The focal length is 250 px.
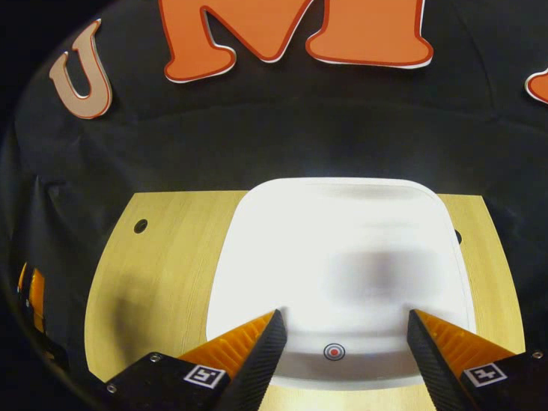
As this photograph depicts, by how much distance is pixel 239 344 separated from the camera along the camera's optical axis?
106mm

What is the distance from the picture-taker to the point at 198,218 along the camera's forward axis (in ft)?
1.953

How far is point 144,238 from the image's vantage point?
60.0cm

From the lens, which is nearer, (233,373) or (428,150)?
(233,373)

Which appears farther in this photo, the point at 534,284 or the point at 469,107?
the point at 534,284

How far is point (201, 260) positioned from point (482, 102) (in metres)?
0.617

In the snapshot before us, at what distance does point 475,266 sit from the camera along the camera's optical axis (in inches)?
14.30

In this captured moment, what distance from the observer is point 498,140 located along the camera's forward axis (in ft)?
0.837

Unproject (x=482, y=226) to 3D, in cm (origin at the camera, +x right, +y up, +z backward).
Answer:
(50.0, -5.4, -42.0)

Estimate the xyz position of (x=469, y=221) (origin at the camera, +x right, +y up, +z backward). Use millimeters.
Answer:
(465, -39, -439)

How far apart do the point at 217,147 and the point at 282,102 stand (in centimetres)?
16.8

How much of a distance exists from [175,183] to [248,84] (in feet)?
1.305

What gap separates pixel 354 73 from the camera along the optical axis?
24.1 cm

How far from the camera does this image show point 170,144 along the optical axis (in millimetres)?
441

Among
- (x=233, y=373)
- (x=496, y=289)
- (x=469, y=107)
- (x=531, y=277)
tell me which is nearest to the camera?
(x=233, y=373)

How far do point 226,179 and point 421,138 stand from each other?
41.1 cm

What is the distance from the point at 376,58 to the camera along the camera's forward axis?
206mm

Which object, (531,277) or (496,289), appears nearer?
(496,289)

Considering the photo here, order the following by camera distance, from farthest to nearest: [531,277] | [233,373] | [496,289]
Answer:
1. [531,277]
2. [496,289]
3. [233,373]

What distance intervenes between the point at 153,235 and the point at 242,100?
471 mm

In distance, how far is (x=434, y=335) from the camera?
8.6cm

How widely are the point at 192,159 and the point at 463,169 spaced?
1.824 feet

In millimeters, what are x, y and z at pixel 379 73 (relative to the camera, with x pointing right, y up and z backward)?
(113, 186, -231)
